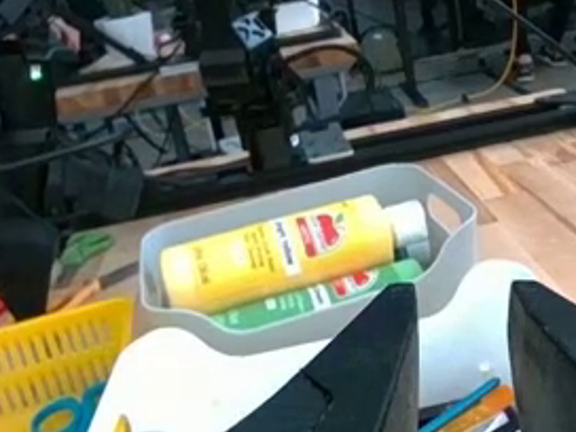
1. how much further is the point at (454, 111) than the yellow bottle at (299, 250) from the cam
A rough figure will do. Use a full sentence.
How much farther the point at (454, 111) is than the yellow bottle at (299, 250) from the camera: 428 millimeters.
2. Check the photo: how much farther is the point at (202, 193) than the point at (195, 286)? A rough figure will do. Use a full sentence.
Relative to the point at (195, 286), the point at (202, 193) is further back by 356 millimeters.
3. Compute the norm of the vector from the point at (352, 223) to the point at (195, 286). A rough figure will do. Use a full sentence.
The distance of the point at (352, 223) from the point at (195, 286) is about 98 millimeters.
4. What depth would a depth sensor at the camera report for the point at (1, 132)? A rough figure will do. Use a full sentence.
The point at (1, 132) appears at a camera distance of 500 millimeters.
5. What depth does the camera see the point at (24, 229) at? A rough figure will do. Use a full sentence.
The photo places the point at (24, 229) at a depth of 475 millimeters.
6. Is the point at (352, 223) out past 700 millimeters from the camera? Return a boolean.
False
